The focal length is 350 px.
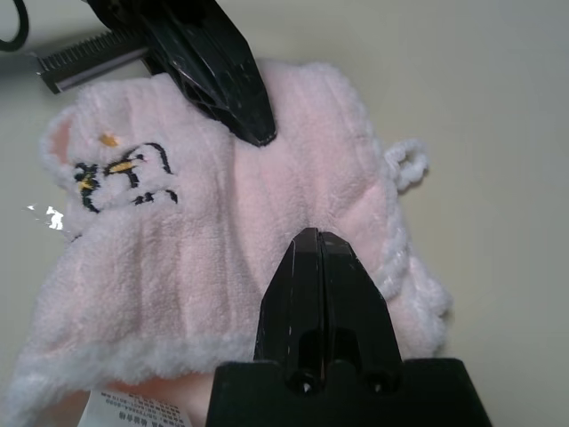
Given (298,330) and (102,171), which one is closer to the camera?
(298,330)

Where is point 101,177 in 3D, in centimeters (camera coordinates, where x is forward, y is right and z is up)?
(12.6, -6.4, 1.3)

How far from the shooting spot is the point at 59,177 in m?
0.134

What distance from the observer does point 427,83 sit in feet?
0.740

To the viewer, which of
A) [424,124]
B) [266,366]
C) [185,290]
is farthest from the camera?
[424,124]

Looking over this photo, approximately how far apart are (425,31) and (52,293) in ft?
0.934

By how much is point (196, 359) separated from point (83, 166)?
0.273 ft

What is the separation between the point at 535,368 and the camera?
0.437ft

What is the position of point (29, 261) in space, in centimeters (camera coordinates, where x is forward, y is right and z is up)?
(15.4, -11.1, -2.1)

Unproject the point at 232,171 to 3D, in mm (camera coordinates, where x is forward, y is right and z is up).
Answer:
(134, -18, 16)

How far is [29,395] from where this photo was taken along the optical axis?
0.258ft

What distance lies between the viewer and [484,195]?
0.177 metres

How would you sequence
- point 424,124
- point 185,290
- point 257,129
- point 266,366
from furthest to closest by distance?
1. point 424,124
2. point 257,129
3. point 185,290
4. point 266,366

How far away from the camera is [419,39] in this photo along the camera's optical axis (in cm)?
25.2

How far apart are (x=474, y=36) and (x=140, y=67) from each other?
0.783ft

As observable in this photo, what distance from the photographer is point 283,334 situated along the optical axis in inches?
3.02

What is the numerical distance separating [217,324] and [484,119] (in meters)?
0.197

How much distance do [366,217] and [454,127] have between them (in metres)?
0.111

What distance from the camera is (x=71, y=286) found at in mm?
90

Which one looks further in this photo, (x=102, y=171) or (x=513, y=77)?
(x=513, y=77)

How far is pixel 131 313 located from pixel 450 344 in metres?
0.118

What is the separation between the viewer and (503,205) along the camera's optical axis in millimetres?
174
